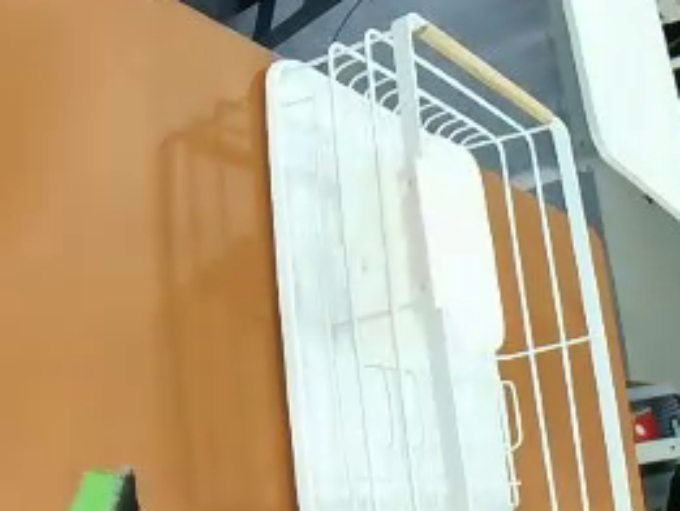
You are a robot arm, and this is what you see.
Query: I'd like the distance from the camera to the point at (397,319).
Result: 822mm
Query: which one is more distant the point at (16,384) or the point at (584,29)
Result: the point at (584,29)
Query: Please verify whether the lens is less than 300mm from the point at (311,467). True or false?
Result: false
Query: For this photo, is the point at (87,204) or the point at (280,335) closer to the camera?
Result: the point at (87,204)
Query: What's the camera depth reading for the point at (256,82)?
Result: 760mm
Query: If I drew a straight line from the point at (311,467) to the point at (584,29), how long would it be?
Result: 1194mm
